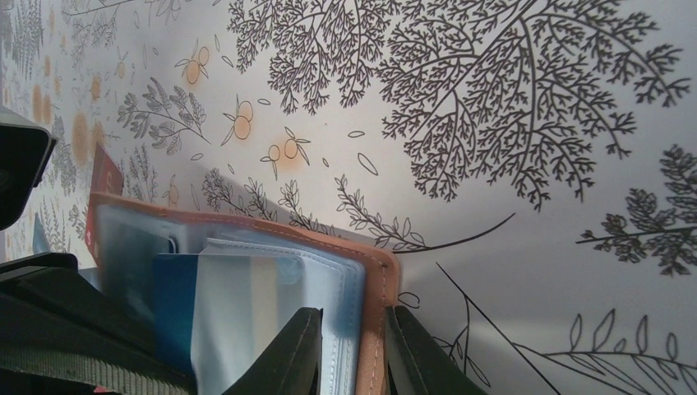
Looking at this photo, what's the depth of point (46,373) in meters? No need to be exact. Digits only. -> 0.11
how far between point (455,324) and point (46,373)
Measure in meters. No need to be exact. Digits only. -> 0.12
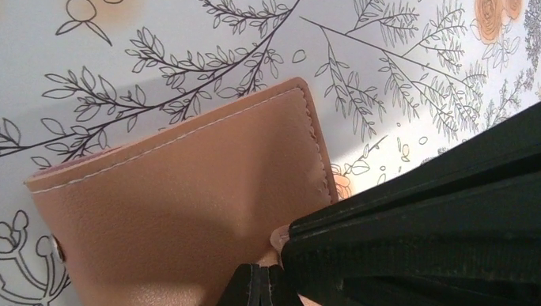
Looking at this photo, what's the depth of point (426,114) in meters? No need to be exact. Digits only. -> 0.18
how far between point (426,114) and point (205,137)
Measure in meters. No need to be exact. Digits only. -> 0.13
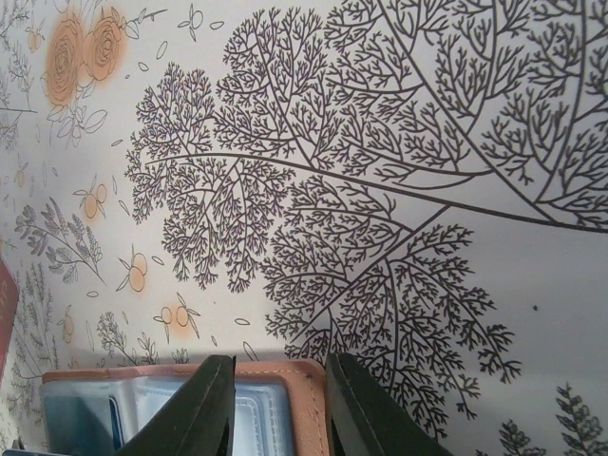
Looking at this photo, what's the depth of point (51,184) in meters? No need to be exact. Digits only. -> 0.20
how far between point (129,211) and point (523,369)
Measure in meters. No need to be exact. Digits only. -> 0.14
